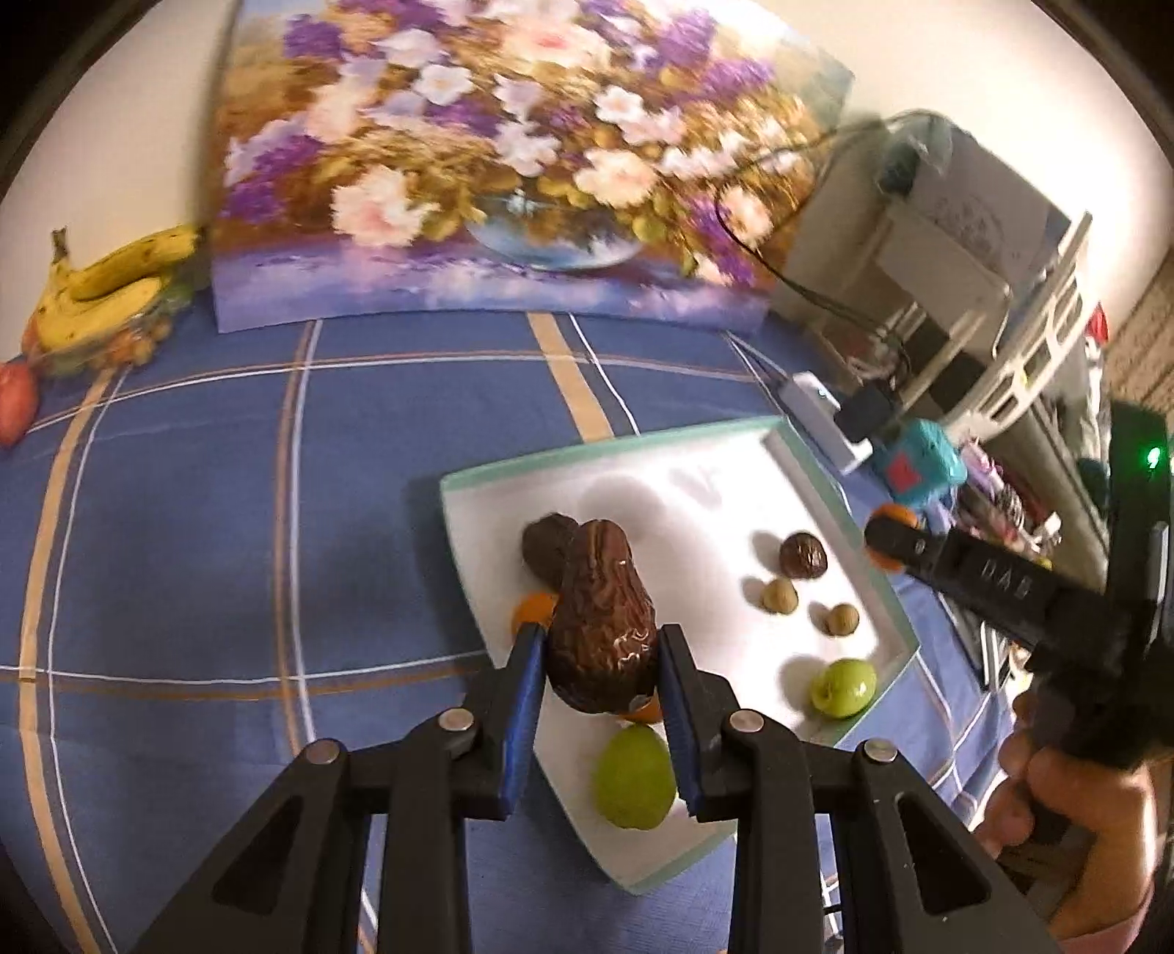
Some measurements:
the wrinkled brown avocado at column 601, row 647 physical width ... 2.5 cm.
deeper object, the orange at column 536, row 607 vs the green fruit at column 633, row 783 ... The orange.
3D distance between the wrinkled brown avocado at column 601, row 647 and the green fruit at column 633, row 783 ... 11.2 cm.
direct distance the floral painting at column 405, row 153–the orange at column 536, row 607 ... 34.5 cm.
